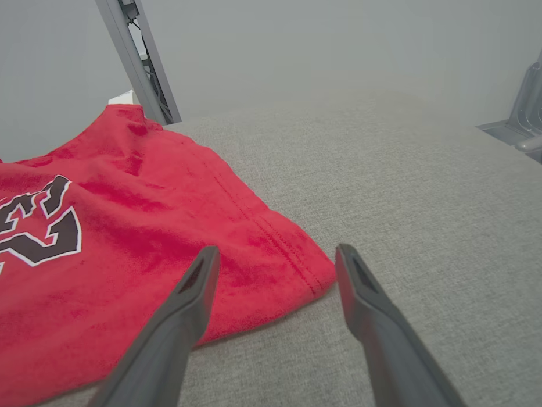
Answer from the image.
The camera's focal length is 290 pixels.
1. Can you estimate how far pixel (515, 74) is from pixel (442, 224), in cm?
about 84.9 cm
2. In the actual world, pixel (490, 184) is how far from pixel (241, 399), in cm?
about 22.1 cm
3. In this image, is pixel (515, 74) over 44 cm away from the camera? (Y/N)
Y
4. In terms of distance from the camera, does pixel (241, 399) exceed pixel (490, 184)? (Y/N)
N
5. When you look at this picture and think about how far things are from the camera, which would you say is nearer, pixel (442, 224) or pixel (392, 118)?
pixel (442, 224)
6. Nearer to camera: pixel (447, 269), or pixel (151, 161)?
pixel (447, 269)
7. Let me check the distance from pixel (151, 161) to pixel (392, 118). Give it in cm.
about 24.4 cm
